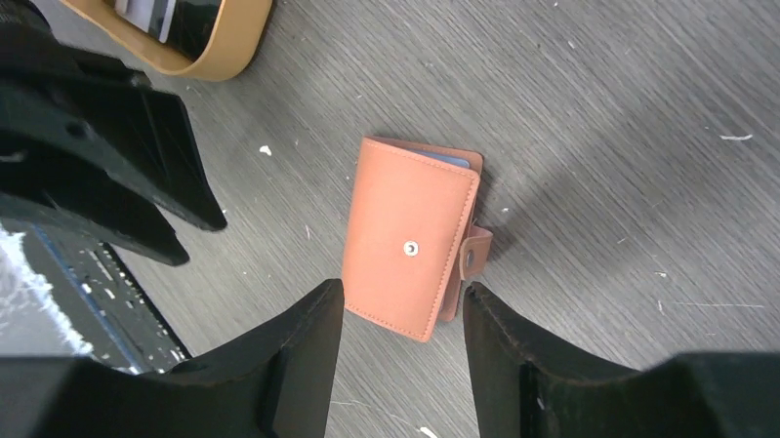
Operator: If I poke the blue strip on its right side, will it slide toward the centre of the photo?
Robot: no
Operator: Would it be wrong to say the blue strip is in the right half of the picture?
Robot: yes
